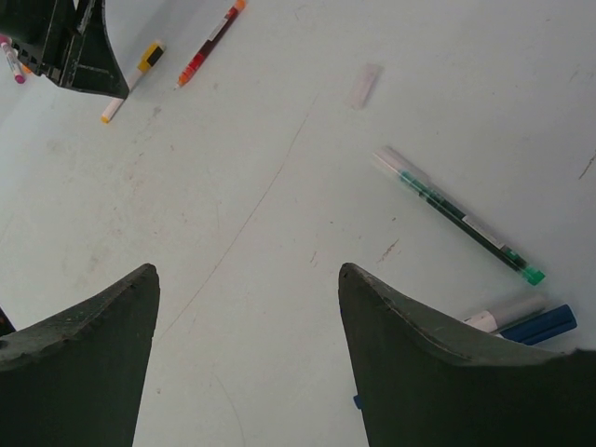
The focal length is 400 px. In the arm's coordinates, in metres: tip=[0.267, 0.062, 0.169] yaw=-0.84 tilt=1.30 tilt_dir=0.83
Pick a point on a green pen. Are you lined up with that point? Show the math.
Green pen: at (409, 172)
Spot straight below the gripper: (332, 330)
Gap right in the image ≈ 0.070 m
Gap up in the image ≈ 0.112 m
Image right, in the arm's axes = (cos(yaw), sin(yaw)) = (cos(-0.84), sin(-0.84)) = (0.667, -0.745)
Image up, in the arm's axes = (-sin(yaw), cos(yaw)) = (0.745, 0.667)
Move = gap right · image right + gap up · image up = 0.070 · (0.667, -0.745) + 0.112 · (0.745, 0.667) = (0.130, 0.023) m
New position = tip + move = (0.267, 0.062) + (0.130, 0.023) = (0.397, 0.085) m
Length of the move = √(0.130² + 0.023²) = 0.132 m
Lined up (within 0.02 m)? 0.132 ≥ 0.02, so no
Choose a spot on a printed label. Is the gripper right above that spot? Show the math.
Printed label: at (471, 223)
Spot straight below the gripper: (332, 330)
Gap right in the image ≈ 0.103 m
Gap up in the image ≈ 0.064 m
Image right, in the arm's axes = (cos(yaw), sin(yaw)) = (cos(-0.84), sin(-0.84)) = (0.667, -0.745)
Image up, in the arm's axes = (-sin(yaw), cos(yaw)) = (0.745, 0.667)
Move = gap right · image right + gap up · image up = 0.103 · (0.667, -0.745) + 0.064 · (0.745, 0.667) = (0.116, -0.034) m
New position = tip + move = (0.267, 0.062) + (0.116, -0.034) = (0.383, 0.028) m
Length of the move = √(0.116² + (-0.034)²) = 0.121 m
Lined up (within 0.02 m)? 0.121 ≥ 0.02, so no
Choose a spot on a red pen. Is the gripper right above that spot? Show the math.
Red pen: at (217, 34)
Spot straight below the gripper: (332, 330)
Gap right in the image ≈ -0.092 m
Gap up in the image ≈ 0.312 m
Image right, in the arm's axes = (cos(yaw), sin(yaw)) = (cos(-0.84), sin(-0.84)) = (0.667, -0.745)
Image up, in the arm's axes = (-sin(yaw), cos(yaw)) = (0.745, 0.667)
Move = gap right · image right + gap up · image up = -0.092 · (0.667, -0.745) + 0.312 · (0.745, 0.667) = (0.171, 0.277) m
New position = tip + move = (0.267, 0.062) + (0.171, 0.277) = (0.438, 0.339) m
Length of the move = √(0.171² + 0.277²) = 0.326 m
Lined up (within 0.02 m)? 0.326 ≥ 0.02, so no
